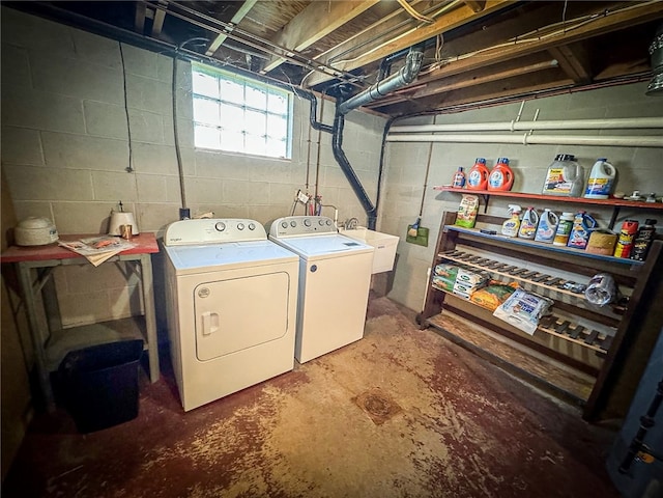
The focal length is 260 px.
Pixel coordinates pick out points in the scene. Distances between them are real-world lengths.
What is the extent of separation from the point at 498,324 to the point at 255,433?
230cm

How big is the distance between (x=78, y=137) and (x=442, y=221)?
2.87 metres

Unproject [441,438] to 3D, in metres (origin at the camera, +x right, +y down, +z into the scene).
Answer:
(0.67, 1.14, 1.56)

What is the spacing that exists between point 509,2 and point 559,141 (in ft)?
4.17

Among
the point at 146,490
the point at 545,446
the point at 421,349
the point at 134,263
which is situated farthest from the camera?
the point at 421,349

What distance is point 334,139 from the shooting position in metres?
2.74

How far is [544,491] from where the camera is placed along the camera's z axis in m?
1.32

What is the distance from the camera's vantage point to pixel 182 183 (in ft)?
6.72

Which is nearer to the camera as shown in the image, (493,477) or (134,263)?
(493,477)

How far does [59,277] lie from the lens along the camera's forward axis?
69.6 inches

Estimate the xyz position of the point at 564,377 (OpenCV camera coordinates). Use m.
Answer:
(1.84, 1.01, 2.05)

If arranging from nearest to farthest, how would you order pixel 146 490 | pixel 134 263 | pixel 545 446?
pixel 146 490 → pixel 545 446 → pixel 134 263

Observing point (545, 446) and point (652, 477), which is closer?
point (652, 477)

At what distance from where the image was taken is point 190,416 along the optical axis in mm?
1575

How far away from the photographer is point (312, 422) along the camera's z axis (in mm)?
1597

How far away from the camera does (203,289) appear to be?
1.46 m

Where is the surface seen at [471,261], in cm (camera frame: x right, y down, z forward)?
(129, 12, 238)

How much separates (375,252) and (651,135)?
2.06m

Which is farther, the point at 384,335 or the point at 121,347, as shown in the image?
the point at 384,335

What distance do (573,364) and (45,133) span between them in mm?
4066

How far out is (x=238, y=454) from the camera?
138cm

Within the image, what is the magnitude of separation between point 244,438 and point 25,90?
2370 mm

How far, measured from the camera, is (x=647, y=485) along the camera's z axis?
1.22 metres
